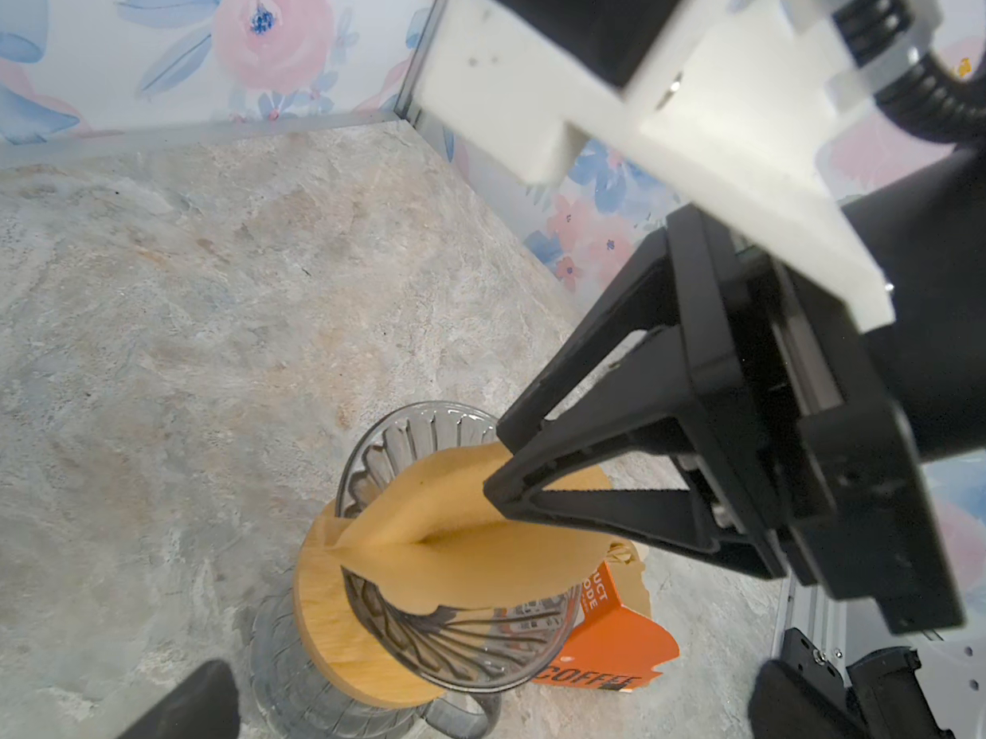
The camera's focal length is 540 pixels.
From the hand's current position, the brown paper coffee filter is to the left.
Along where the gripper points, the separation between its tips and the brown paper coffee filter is 7.5 centimetres.
